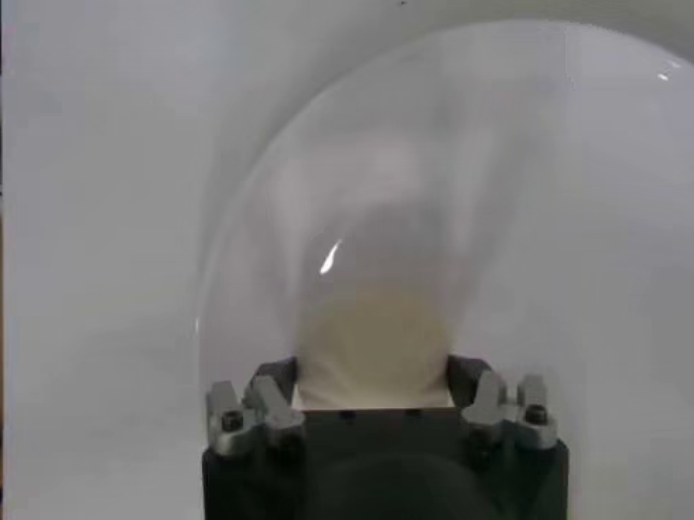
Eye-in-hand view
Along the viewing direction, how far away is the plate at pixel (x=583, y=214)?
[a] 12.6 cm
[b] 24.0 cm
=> b
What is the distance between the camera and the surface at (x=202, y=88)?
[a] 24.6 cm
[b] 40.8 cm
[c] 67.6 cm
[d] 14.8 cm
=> a
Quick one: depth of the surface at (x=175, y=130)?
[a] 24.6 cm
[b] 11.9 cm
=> a
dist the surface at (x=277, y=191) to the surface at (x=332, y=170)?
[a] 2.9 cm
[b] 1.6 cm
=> a
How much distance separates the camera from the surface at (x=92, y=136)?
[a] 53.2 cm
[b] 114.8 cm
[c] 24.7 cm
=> c
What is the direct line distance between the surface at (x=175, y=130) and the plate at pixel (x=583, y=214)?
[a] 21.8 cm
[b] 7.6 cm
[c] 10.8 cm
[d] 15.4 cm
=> a
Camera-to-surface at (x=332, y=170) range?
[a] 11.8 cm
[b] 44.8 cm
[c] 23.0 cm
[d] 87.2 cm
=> c
